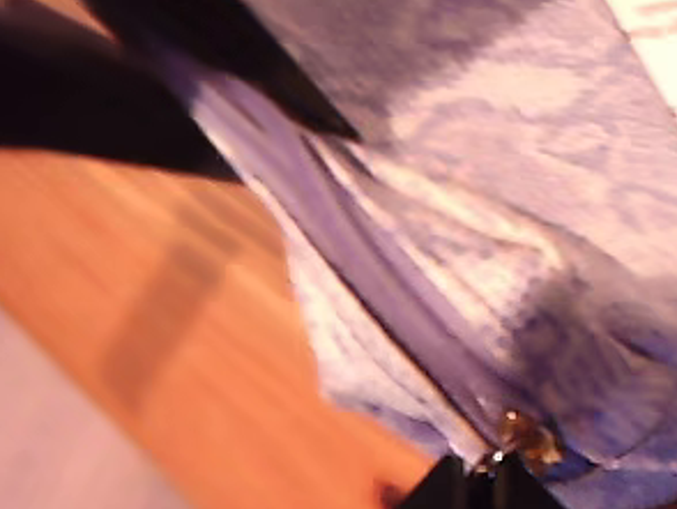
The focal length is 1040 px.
Find the distance between pixel 113,454 and pixel 526,305. [centimeters]
Answer: 16.8 cm.
Can you tell how far pixel 150,114 is from the camera, in centimeters?
Answer: 13.4 cm.
Pixel 288,183 or pixel 150,275: which one is nearer the camera?
Answer: Pixel 288,183.
Give the depth of pixel 113,454 relative to the camera. [centimeters]
Answer: 26.8 cm.
Determine whether pixel 215,392 or pixel 77,132 is closer to the camera.
Answer: Pixel 77,132.
what depth is pixel 526,305 at
[centimeters]
Answer: 12.6 cm.
Quick check: how far is pixel 150,114 from pixel 150,275, in centimeters?
Answer: 14.0 cm.
